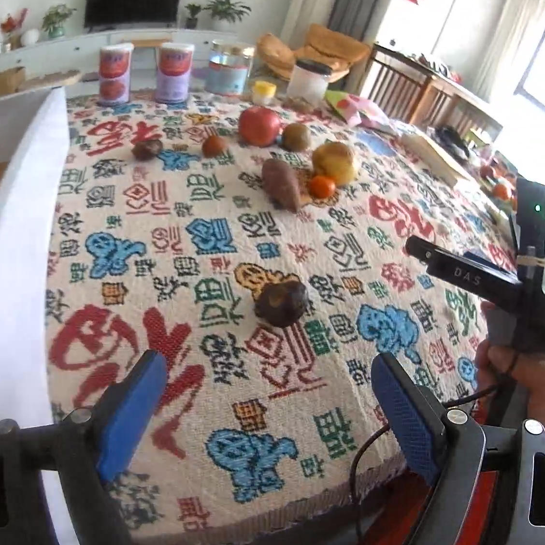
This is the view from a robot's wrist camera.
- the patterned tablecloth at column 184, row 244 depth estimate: 28.0 cm
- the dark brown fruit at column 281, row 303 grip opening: 4.5 cm
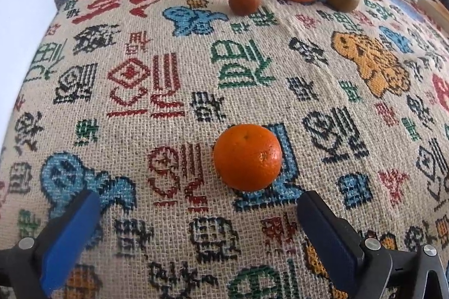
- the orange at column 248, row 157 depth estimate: 10.0 cm
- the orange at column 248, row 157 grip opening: 3.2 cm
